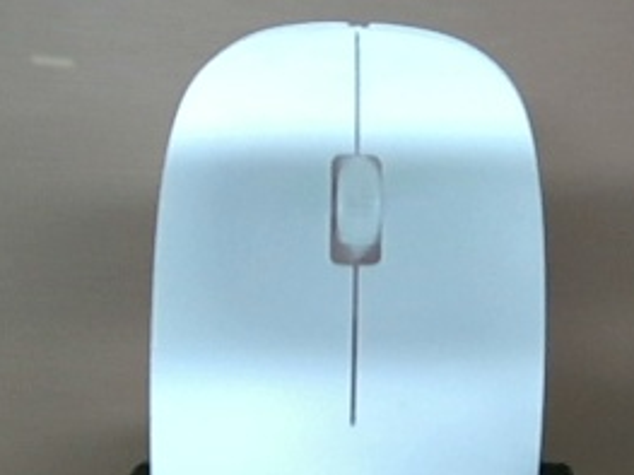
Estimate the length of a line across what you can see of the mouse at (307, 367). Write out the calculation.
Real size ≈ 5.7 cm
Opposite edges: (150, 367), (543, 367)
Size in the image = 543 - 150 = 393 px
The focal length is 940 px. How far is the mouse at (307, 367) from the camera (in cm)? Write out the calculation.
Depth = focal length * real size / size in the image = 940 * 5.7 / 393 = 13.6 cm
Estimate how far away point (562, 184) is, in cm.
23.4
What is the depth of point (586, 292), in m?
0.24
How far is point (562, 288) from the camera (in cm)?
23.6
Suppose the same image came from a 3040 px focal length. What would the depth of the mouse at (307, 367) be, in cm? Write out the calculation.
Depth = focal length * real size / size in the image = 3040 * 5.7 / 393 = 44.1 cm
